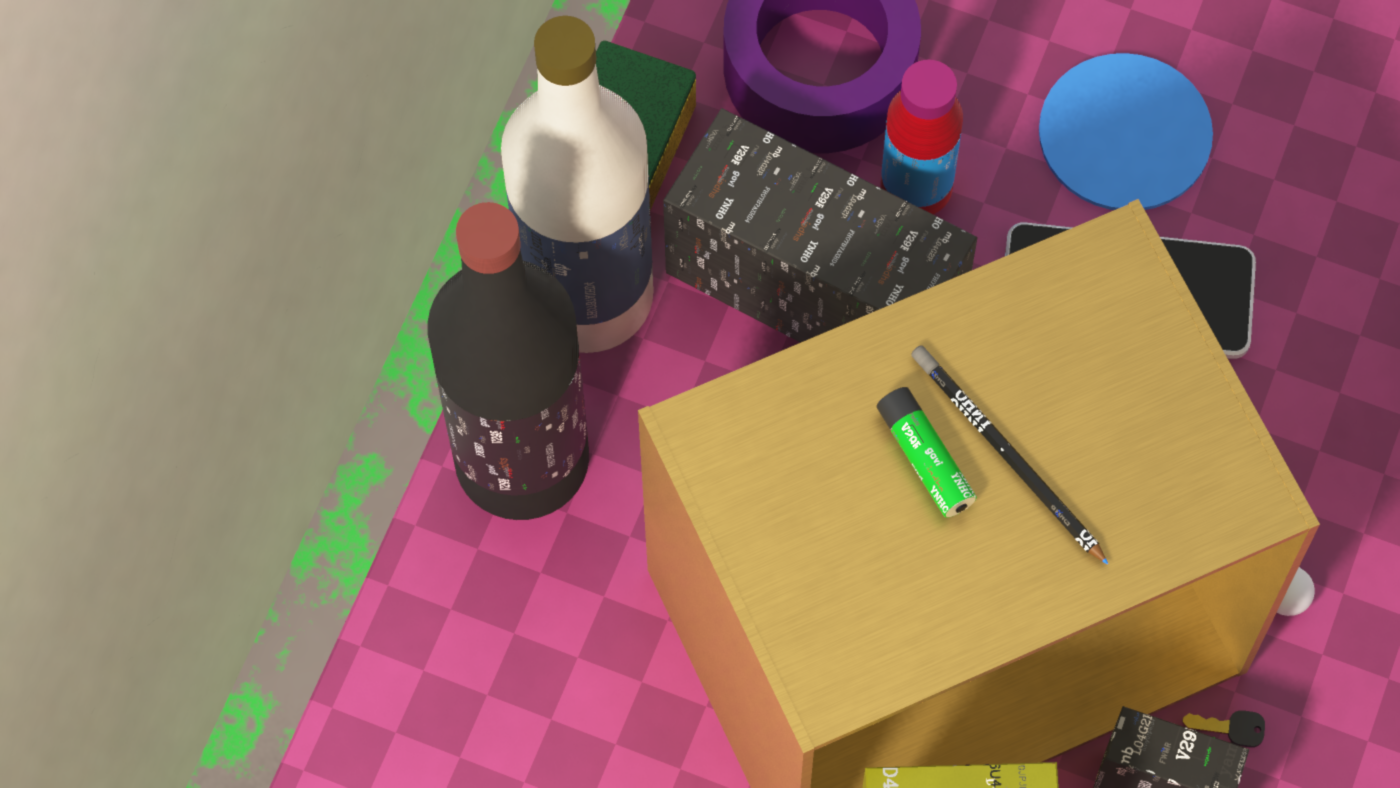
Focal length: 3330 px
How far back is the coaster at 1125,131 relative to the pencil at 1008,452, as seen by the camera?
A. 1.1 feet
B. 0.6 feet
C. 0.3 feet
A. 1.1 feet
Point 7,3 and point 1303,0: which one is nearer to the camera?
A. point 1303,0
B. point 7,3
B. point 7,3
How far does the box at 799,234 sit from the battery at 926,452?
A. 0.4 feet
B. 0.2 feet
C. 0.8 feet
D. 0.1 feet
C. 0.8 feet
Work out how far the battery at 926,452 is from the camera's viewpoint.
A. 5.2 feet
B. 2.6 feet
A. 5.2 feet
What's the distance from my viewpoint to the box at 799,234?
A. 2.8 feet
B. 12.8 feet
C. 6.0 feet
C. 6.0 feet
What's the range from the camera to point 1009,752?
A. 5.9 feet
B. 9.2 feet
A. 5.9 feet
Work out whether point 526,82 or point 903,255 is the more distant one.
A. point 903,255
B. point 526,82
B. point 526,82
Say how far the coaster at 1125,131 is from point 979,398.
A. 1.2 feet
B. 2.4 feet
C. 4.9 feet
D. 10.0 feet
A. 1.2 feet
